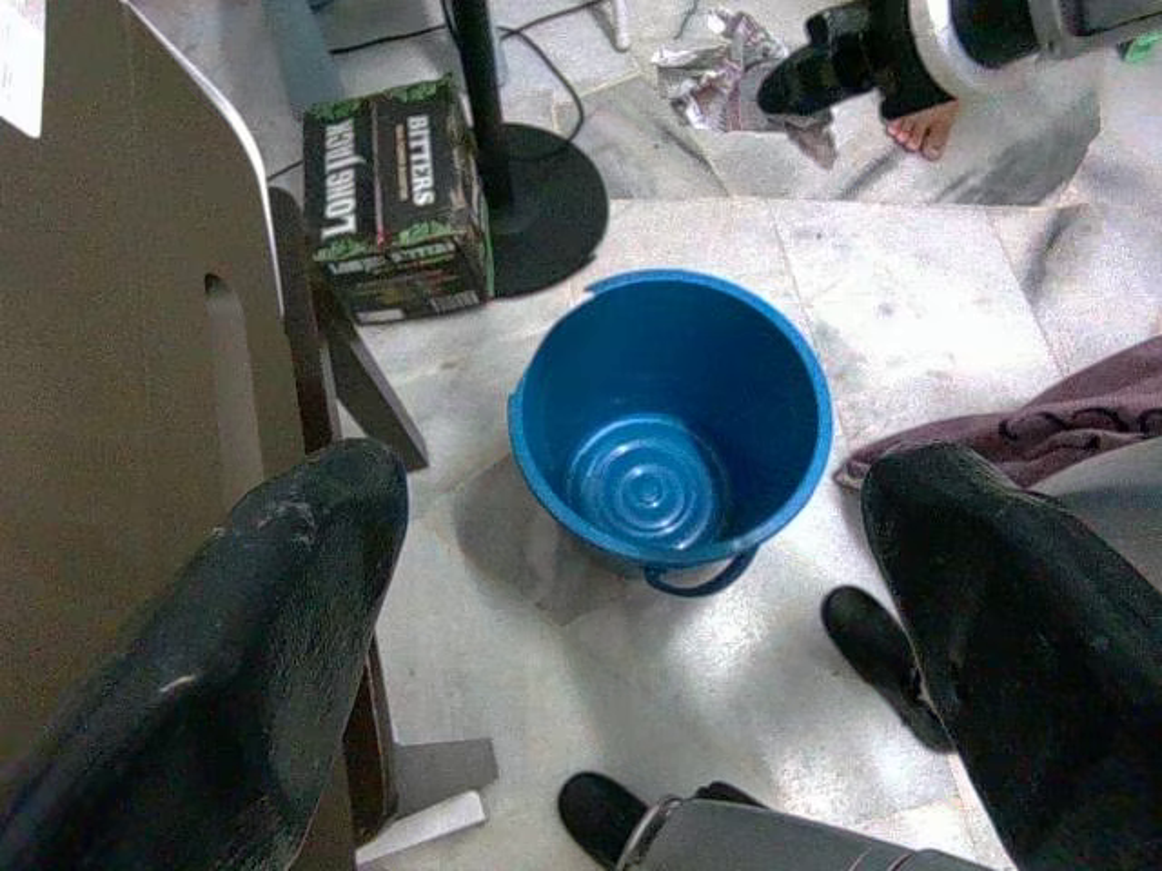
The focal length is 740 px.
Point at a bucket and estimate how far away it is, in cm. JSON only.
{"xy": [672, 407], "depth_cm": 82.6}
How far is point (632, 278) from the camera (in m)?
0.653
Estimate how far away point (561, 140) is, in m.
0.990
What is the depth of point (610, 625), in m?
0.772
